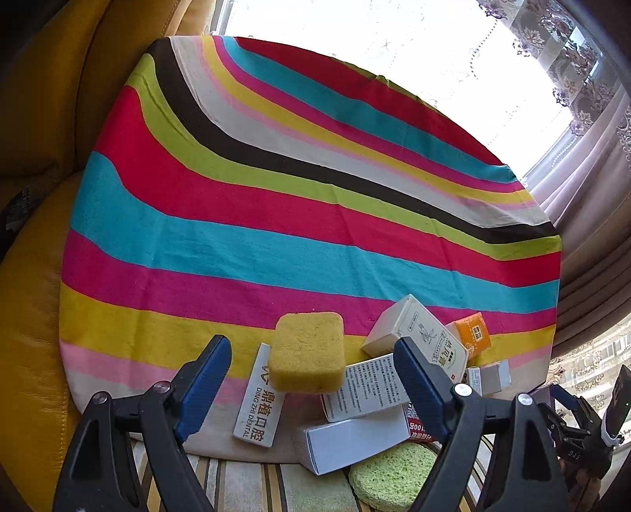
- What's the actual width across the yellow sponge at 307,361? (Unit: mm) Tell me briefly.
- About 47 mm across.
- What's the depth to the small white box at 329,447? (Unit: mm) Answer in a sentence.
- The depth is 133 mm.
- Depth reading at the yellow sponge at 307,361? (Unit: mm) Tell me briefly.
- Somewhere near 140 mm.
